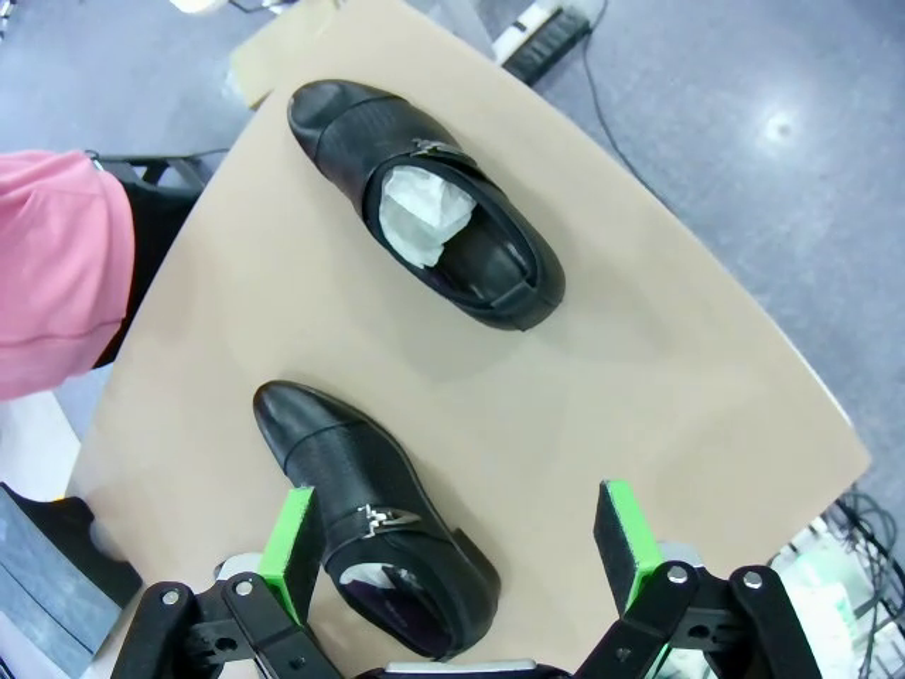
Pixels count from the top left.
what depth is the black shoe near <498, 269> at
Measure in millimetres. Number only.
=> 326
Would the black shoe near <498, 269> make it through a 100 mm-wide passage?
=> yes
